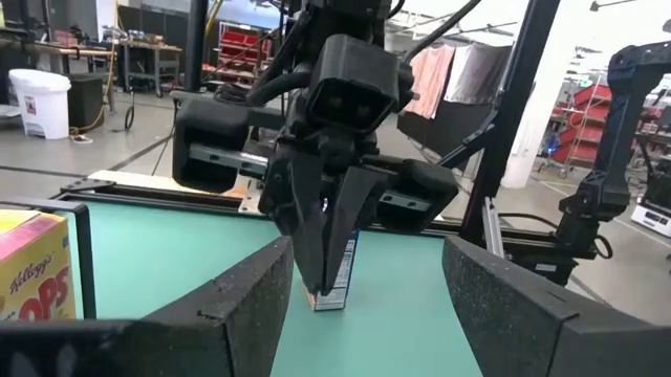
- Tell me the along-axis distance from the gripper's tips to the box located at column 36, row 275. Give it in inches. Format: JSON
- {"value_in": 2.7}
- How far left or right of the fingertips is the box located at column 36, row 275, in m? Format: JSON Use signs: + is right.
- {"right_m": -0.185}
